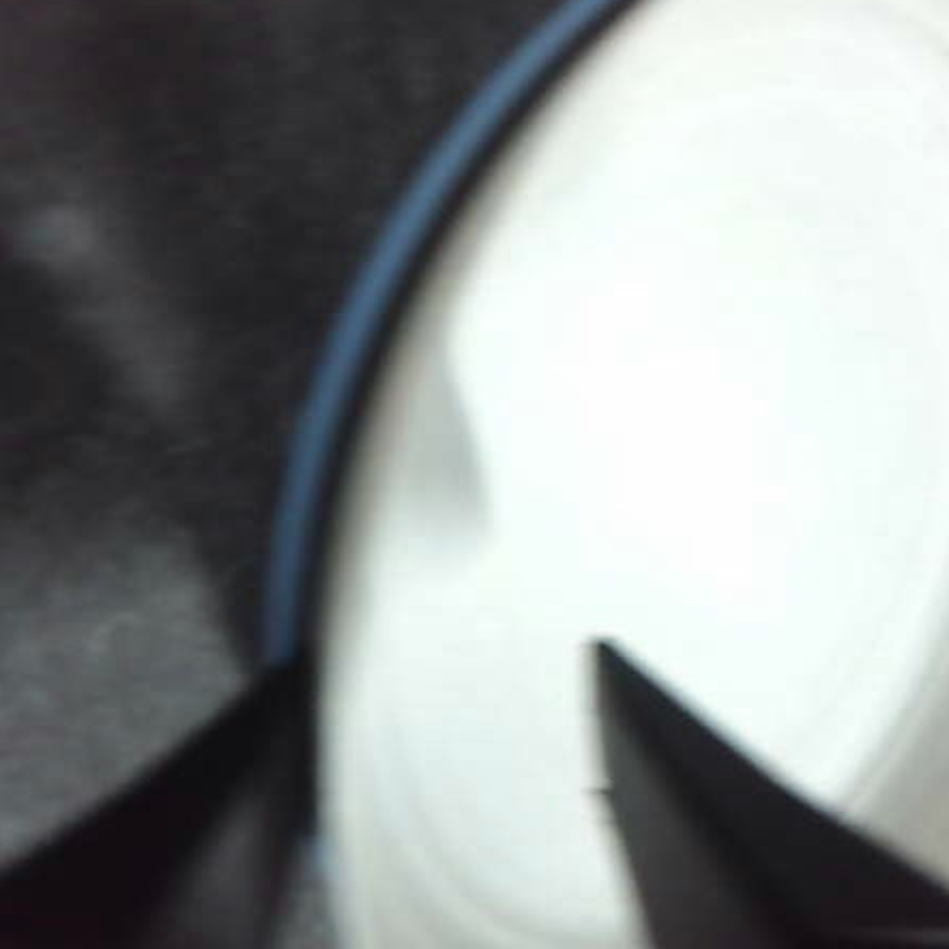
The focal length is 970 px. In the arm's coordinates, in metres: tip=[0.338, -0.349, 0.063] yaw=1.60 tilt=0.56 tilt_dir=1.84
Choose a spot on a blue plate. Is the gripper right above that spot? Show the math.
Blue plate: at (378, 329)
Going straight down, the gripper lands at: (392, 614)
Offset right in the picture: about 0.003 m
Offset up in the picture: about 0.041 m
Picture right, in the arm's axes = (cos(yaw), sin(yaw)) = (cos(1.60), sin(1.60)) = (-0.029, 1.000)
Picture up, in the arm's axes = (-sin(yaw), cos(yaw)) = (-1.000, -0.029)
Move = offset right * picture right + offset up * picture up = 0.003 * (-0.029, 1.000) + 0.041 * (-1.000, -0.029) = (-0.041, 0.002) m
New position = tip + move = (0.338, -0.349) + (-0.041, 0.002) = (0.297, -0.347) m
Distance to move = sqrt((-0.041)^2 + 0.002^2) = 0.041 m
Lined up (within 0.02 m)? 0.041 >= 0.02, so no
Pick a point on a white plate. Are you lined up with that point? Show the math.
White plate: at (767, 415)
Going straight down, the gripper lands at: (392, 614)
Offset right in the picture: about 0.075 m
Offset up in the picture: about 0.021 m
Picture right, in the arm's axes = (cos(yaw), sin(yaw)) = (cos(1.60), sin(1.60)) = (-0.029, 1.000)
Picture up, in the arm's axes = (-sin(yaw), cos(yaw)) = (-1.000, -0.029)
Move = offset right * picture right + offset up * picture up = 0.075 * (-0.029, 1.000) + 0.021 * (-1.000, -0.029) = (-0.023, 0.074) m
New position = tip + move = (0.338, -0.349) + (-0.023, 0.074) = (0.315, -0.275) m
Distance to move = sqrt((-0.023)^2 + 0.074^2) = 0.077 m
Lined up (within 0.02 m)? 0.077 >= 0.02, so no
